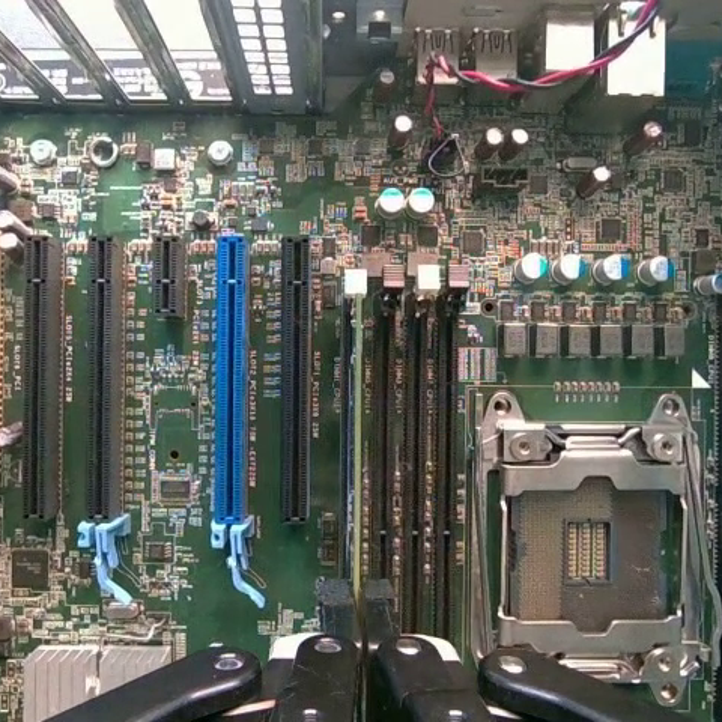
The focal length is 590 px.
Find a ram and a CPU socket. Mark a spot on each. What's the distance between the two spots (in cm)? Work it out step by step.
Ram: pixel (351, 452), depth ~ 18.7 cm
CPU socket: pixel (593, 528), depth ~ 19.3 cm
Difference in the image plane ~ 8.4 cm
Depth difference = 19.3 - 18.7 = 0.6 cm
Total distance = sqrt(difference in the image plane**2 + depth difference**2) = sqrt(8.4**2 + 0.6**2) = 8.4 cm
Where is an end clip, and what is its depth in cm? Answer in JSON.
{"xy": [354, 280], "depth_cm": 17.4}
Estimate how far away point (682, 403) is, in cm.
19.5
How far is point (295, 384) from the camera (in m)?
0.189
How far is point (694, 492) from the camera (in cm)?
19.1
